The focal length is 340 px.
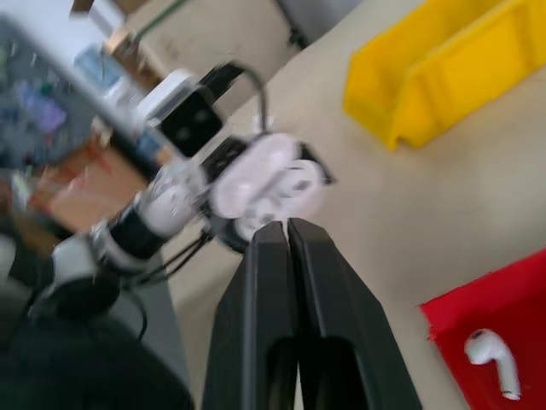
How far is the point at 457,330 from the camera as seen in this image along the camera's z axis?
0.19 m

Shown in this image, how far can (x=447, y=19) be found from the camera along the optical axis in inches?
14.58

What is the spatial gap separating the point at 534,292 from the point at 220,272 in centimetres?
30.0

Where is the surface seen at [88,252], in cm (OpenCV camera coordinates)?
(-17.9, 4.7, 33.1)

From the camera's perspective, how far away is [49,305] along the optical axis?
0.31 metres

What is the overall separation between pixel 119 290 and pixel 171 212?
108 millimetres

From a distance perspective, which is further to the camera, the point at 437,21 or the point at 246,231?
the point at 437,21

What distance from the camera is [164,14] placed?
90.1 centimetres

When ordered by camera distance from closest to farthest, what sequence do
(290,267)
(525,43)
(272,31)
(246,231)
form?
(290,267) → (246,231) → (525,43) → (272,31)

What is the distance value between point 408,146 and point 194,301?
0.30m

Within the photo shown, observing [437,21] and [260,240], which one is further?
[437,21]

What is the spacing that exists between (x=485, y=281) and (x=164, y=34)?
99.0cm

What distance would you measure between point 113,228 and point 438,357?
0.30 metres

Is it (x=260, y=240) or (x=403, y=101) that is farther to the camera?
(x=403, y=101)

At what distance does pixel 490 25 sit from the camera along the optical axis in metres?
0.27

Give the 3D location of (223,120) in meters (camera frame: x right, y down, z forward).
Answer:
(-0.032, -0.061, 0.242)

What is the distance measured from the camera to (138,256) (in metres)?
0.34

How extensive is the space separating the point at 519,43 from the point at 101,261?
16.93 inches

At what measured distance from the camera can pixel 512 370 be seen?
0.16 meters

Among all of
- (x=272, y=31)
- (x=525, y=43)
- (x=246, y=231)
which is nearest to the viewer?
(x=246, y=231)

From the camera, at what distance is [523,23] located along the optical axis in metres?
0.27

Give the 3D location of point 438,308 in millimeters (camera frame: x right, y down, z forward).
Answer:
(94, 57, 184)

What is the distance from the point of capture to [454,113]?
0.31m
